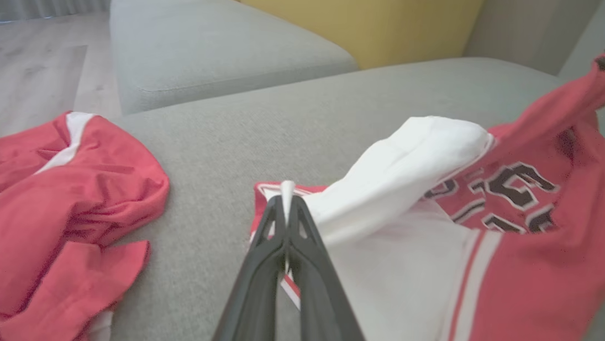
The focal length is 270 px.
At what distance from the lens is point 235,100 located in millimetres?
369

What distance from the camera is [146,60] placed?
0.561 metres

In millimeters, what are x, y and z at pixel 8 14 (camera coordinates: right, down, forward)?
(-2823, -1514, 2309)

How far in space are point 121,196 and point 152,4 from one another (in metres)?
1.074

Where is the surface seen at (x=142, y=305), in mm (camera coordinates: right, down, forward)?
(-95, 81, 151)

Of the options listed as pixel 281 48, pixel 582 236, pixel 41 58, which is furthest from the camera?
pixel 41 58

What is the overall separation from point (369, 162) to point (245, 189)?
118mm

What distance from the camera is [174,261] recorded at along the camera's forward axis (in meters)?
0.174

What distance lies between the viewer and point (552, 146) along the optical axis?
0.777 feet

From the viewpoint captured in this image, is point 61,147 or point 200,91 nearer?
point 61,147

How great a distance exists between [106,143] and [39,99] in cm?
138.5

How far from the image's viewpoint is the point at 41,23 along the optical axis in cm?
223.5

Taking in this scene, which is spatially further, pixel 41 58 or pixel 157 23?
pixel 41 58

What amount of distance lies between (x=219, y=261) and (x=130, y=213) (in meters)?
0.070

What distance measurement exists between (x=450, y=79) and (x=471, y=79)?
3.9 cm

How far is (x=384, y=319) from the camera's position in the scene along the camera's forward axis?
159mm

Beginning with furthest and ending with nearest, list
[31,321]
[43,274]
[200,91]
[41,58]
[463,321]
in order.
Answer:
1. [41,58]
2. [200,91]
3. [463,321]
4. [43,274]
5. [31,321]

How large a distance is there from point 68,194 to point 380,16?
717mm

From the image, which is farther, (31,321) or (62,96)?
(62,96)

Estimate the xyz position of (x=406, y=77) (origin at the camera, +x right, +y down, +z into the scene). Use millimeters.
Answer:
(171, -152, 459)

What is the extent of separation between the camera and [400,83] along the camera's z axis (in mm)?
433

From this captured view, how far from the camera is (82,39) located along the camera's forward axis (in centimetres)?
186.0

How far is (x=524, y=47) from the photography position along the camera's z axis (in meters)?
0.695
